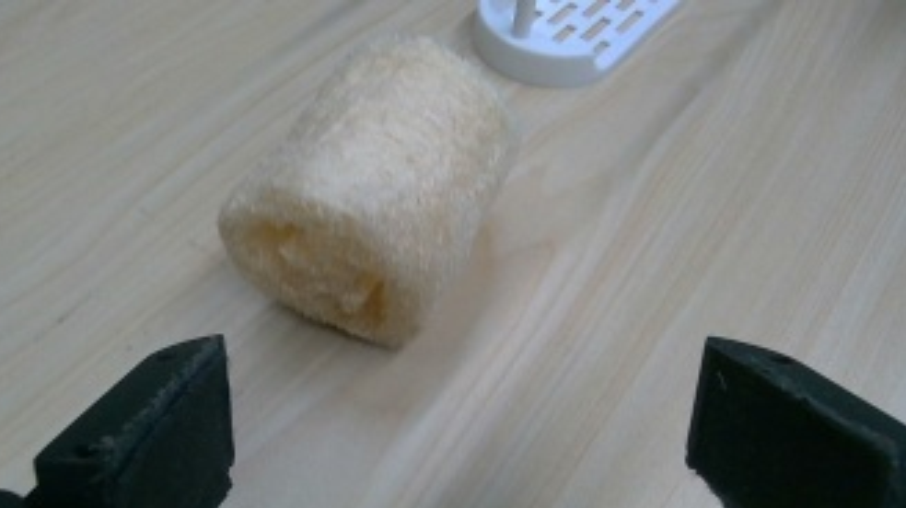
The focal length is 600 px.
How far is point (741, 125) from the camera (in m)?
0.24
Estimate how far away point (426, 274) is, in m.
0.15
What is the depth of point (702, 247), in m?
0.21
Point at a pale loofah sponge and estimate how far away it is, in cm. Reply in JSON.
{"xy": [354, 213], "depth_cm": 13.9}
